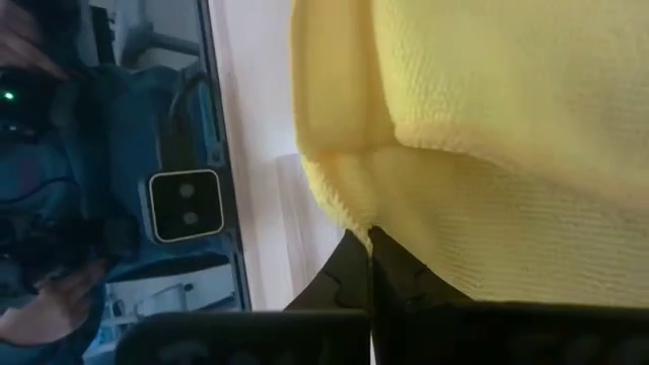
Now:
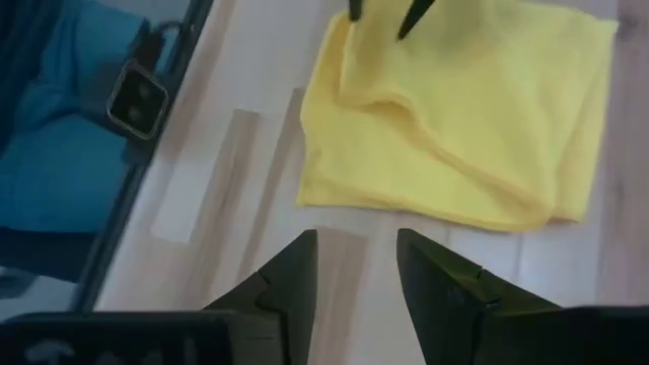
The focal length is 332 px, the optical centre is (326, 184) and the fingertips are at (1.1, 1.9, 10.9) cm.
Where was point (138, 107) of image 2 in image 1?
[191, 209]
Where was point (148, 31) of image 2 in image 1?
[165, 125]
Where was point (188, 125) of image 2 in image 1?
[249, 189]
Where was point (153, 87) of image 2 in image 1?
[198, 177]
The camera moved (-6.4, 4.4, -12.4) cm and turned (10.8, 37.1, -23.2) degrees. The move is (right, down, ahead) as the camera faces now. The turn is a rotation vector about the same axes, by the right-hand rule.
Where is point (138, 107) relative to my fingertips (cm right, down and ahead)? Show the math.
In image 1: (191, 209)
Lens distortion: small
With the camera's turn undone = (191, 209) rotated by (-10.8, -37.1, 23.2) degrees = (-250, 148)
Disparity in x = -250 - 138 = -388 px
Pixels from centre = -250 - 326 = -576 px
Depth = (focal length * move right - pixels from centre * move ahead) / disparity = (332 * (-6.4) - (-576) * (-12.4)) / (-388) = (-2124.8 - 7142.4) / (-388) = -9267.2 / (-388) = 23.9 cm
Right of the camera ~ -13.7 cm
Down from the camera ~ -5.5 cm
Offset = (right, down, depth) - fingertips = (-13.7, -5.5, 23.9) - (1.1, 1.9, 10.9) = (-14.8, -7.4, 13.0) cm
Would closing now pinch that exact spot? no
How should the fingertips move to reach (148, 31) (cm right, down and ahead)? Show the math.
In image 1: (165, 125)
Lens distortion: small
With the camera's turn undone = (165, 125) rotated by (-10.8, -37.1, 23.2) degrees = (-206, -2)
Disparity in x = -206 - 148 = -354 px
Pixels from centre = -206 - 326 = -532 px
Depth = (focal length * move right - pixels from centre * move ahead) / disparity = (332 * (-6.4) - (-532) * (-12.4)) / (-354) = (-2124.8 - 6596.8) / (-354) = -8721.6 / (-354) = 24.6 cm
Right of the camera ~ -13.4 cm
Down from the camera ~ -11.4 cm
Offset = (right, down, depth) - fingertips = (-13.4, -11.4, 24.6) - (1.1, 1.9, 10.9) = (-14.5, -13.3, 13.7) cm
Would closing now pinch that exact spot? no
